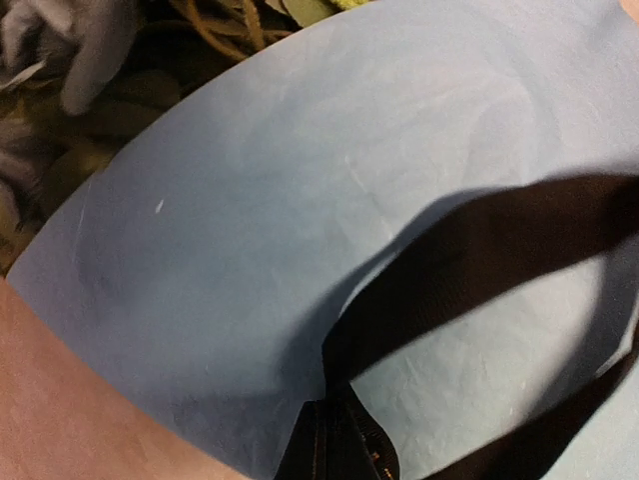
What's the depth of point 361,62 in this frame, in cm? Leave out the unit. 12.5
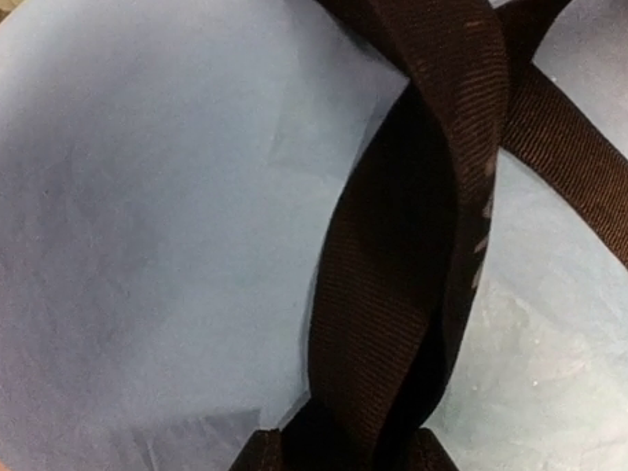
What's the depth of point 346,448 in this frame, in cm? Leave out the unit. 10.4
